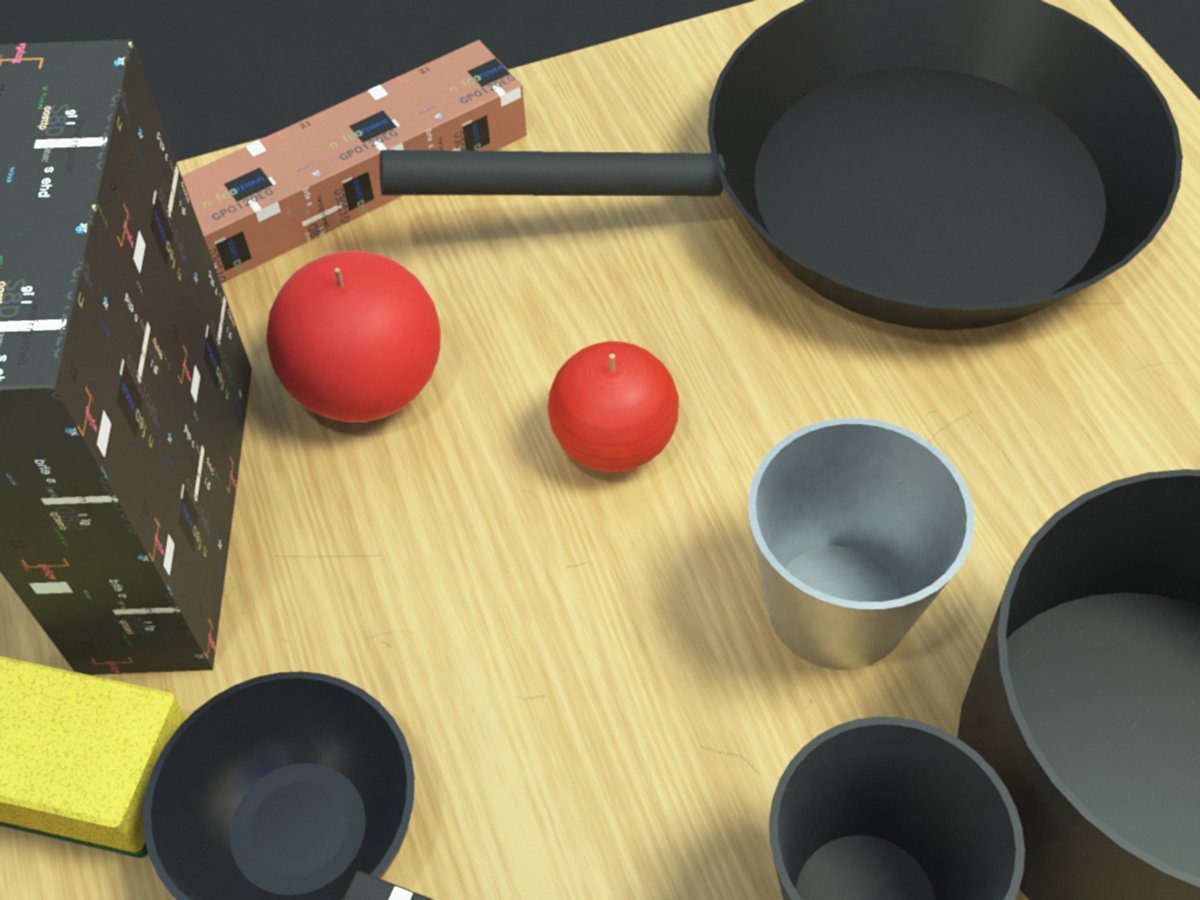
**Find the distance between the cup near column 855, row 537 and the bowl near column 279, row 792.
(A) 11 inches
(B) 6 inches**
A

**What's the distance from my viewpoint to the cup near column 855, row 537?
(A) 14 inches
(B) 8 inches
(C) 26 inches
(D) 4 inches**
C

**What is the depth value of pixel column 399, row 662?
(A) 11 inches
(B) 54 inches
(C) 25 inches
(D) 5 inches**
C

**What's farther from the viewpoint: the pan near column 901, row 156 or the bowl near column 279, row 792?
(A) the pan
(B) the bowl**
A

**Can you tell how much farther the camera is from pixel column 298, row 742 than from the box near column 110, row 370? Round it.**
3 inches

